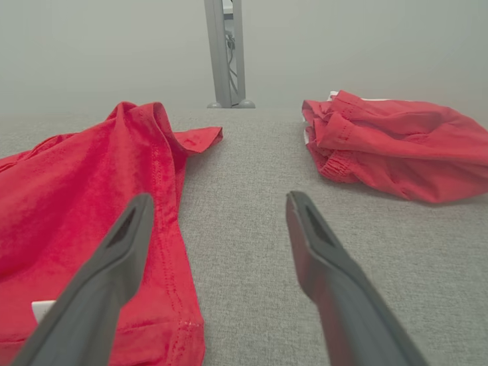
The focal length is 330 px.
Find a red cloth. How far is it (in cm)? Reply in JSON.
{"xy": [403, 146], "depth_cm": 24.0}
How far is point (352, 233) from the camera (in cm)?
23.5
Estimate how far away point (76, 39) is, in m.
0.751
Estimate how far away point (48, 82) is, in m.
0.828
